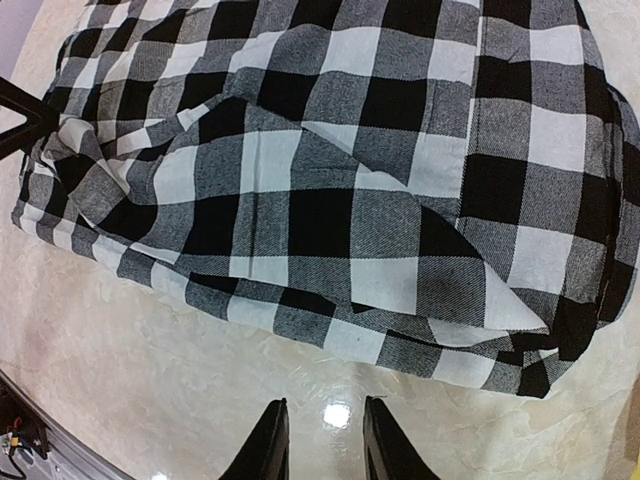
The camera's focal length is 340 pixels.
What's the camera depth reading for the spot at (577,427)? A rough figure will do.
0.17 meters
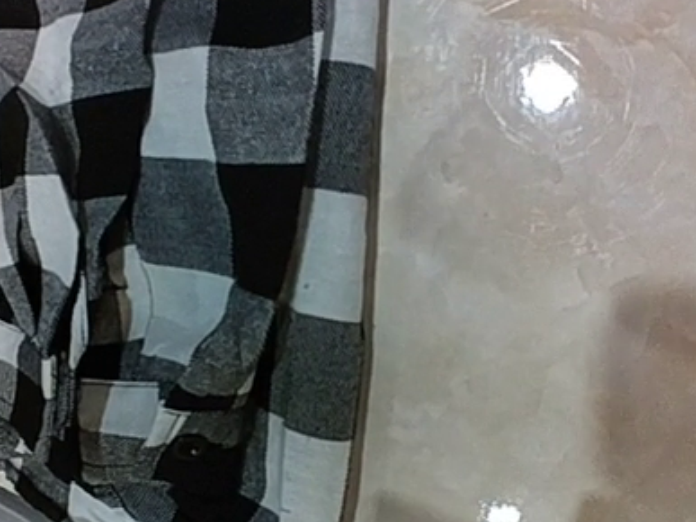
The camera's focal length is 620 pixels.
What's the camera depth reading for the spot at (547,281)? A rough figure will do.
0.17 meters
